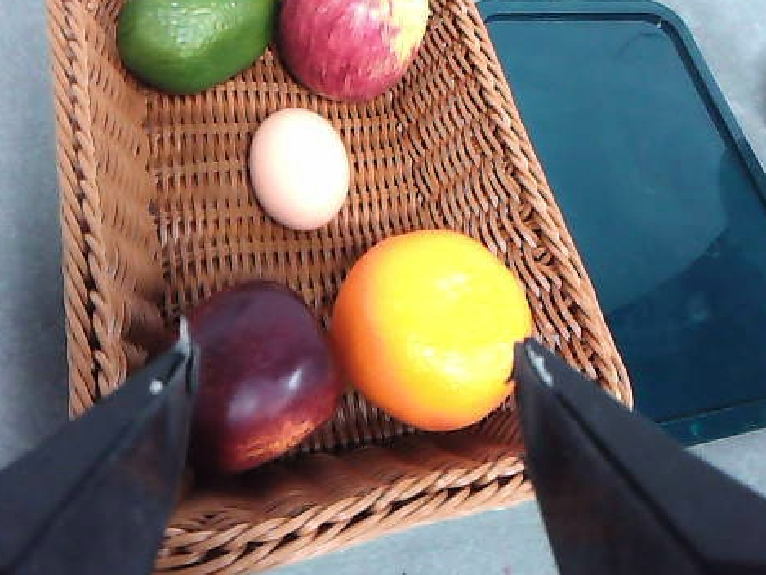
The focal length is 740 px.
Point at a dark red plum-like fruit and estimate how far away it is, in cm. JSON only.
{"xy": [257, 374], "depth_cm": 24.5}
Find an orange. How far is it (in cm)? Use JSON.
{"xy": [431, 329], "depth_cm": 26.9}
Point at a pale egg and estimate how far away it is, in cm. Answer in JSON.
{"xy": [299, 167], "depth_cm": 31.6}
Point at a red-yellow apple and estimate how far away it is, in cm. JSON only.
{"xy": [355, 15], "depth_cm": 33.0}
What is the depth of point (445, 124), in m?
0.37
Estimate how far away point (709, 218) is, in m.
0.42
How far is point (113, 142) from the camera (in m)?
0.30
